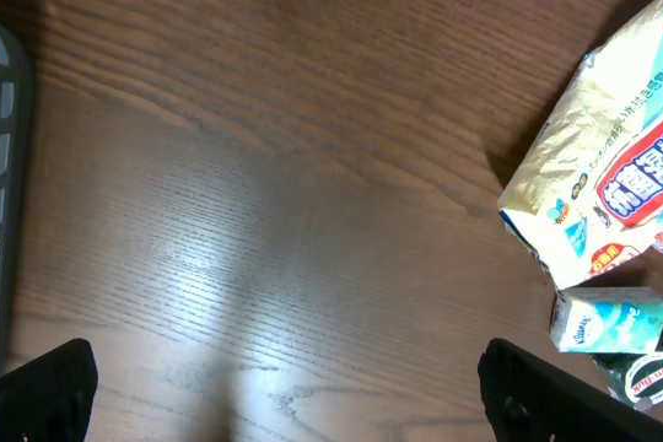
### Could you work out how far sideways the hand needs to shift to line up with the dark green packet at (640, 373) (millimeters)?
right 310 mm

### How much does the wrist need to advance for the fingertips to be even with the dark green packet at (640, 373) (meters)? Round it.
around 0.18 m

